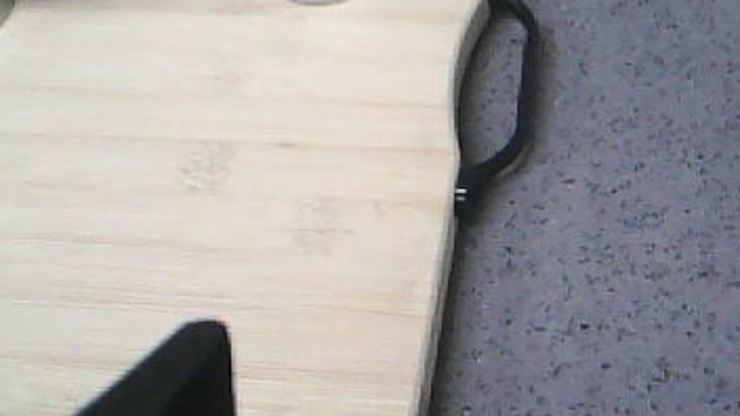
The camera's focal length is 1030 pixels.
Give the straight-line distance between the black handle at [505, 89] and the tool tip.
26.9 centimeters.
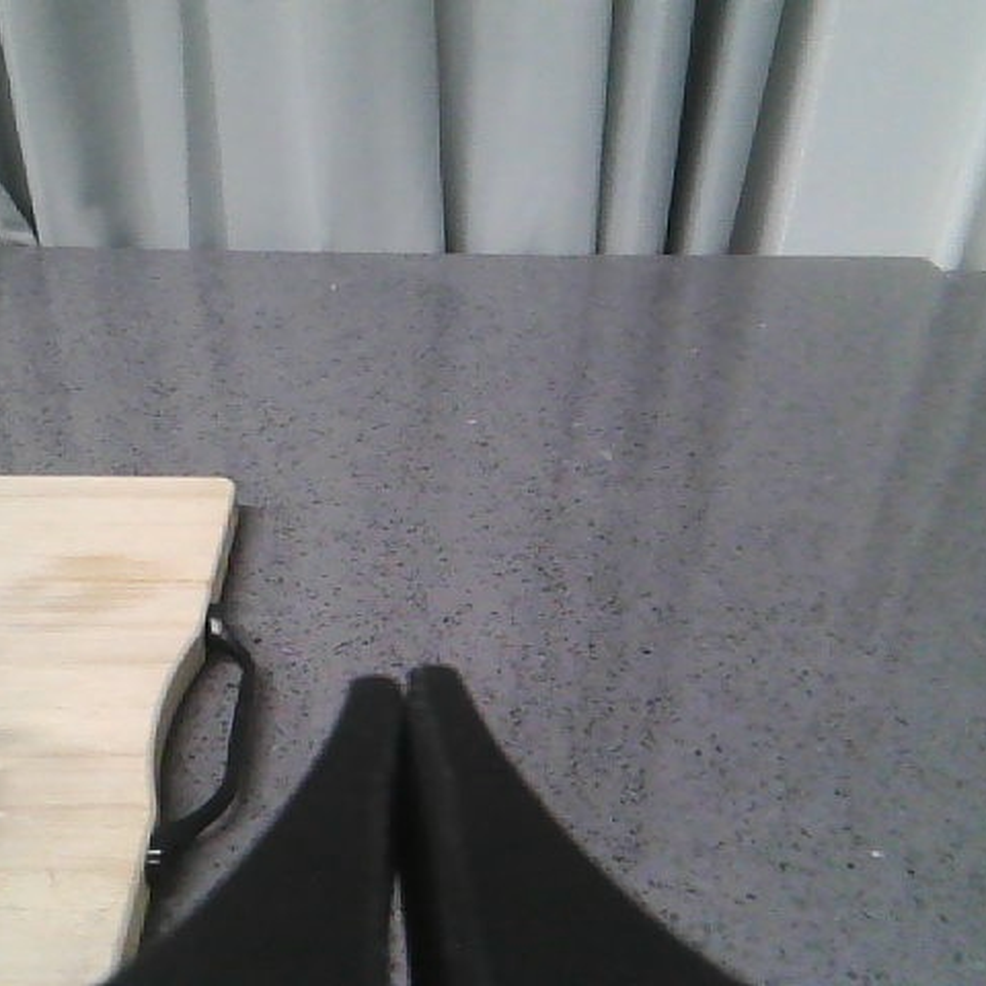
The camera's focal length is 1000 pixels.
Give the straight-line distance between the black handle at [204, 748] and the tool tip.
24.2 centimeters.
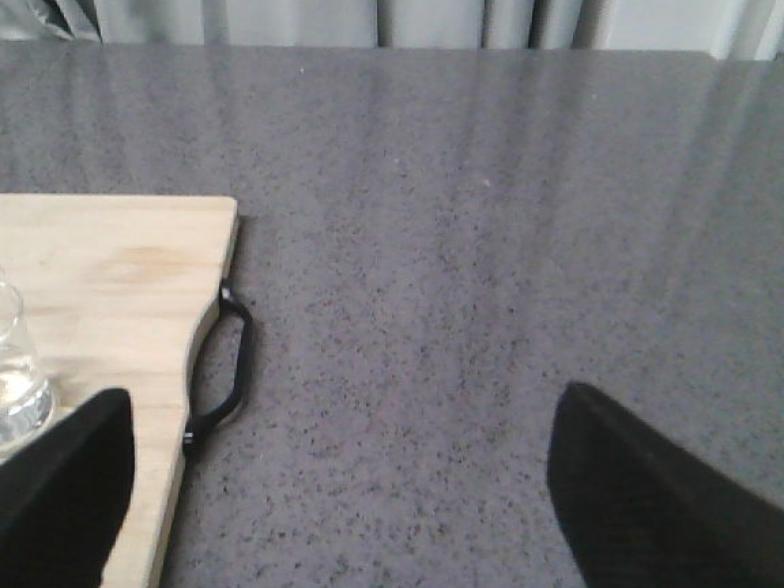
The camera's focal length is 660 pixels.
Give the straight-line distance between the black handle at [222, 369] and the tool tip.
23.7 centimeters.
